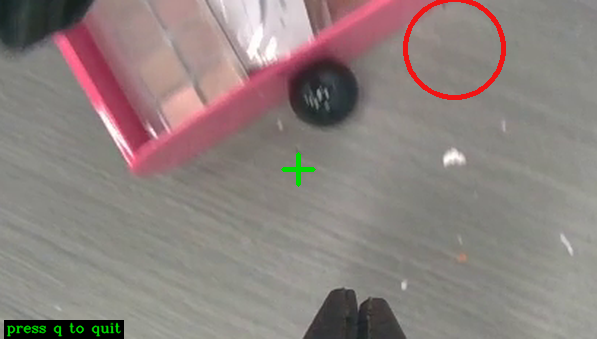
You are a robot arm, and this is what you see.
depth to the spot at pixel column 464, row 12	29.6 centimetres
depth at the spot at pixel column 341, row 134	30.1 centimetres
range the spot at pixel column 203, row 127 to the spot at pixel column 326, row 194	6.4 centimetres
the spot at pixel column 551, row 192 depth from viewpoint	28.0 centimetres
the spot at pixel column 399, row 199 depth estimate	29.2 centimetres
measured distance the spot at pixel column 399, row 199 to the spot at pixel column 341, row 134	4.1 centimetres
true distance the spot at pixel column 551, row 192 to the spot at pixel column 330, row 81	11.2 centimetres
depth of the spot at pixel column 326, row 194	29.9 centimetres
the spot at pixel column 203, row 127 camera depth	28.2 centimetres
